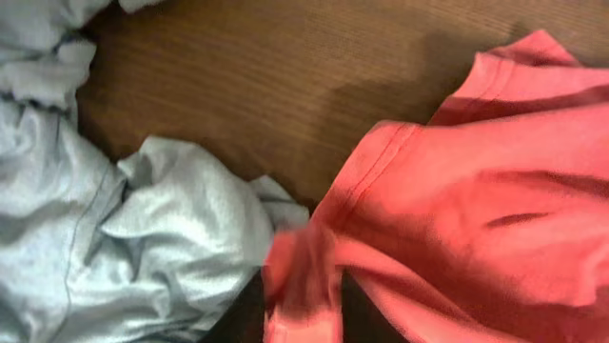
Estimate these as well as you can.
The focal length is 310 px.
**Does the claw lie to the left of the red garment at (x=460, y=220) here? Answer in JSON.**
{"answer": true}

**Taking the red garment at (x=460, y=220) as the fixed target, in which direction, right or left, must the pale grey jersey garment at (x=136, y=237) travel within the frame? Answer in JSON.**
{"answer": "right"}

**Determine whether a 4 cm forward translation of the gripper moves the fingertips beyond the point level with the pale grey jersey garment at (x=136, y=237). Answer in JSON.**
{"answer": false}

